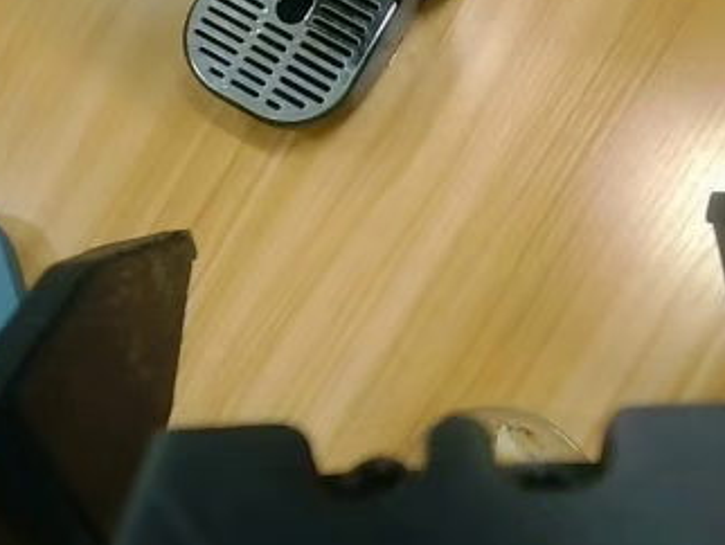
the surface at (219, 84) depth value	30.5 centimetres.
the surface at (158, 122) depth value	33.8 centimetres.
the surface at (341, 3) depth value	29.6 centimetres.
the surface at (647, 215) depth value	27.8 centimetres.
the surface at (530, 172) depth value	29.2 centimetres.
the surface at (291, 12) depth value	30.1 centimetres.
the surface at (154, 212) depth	33.3 centimetres.
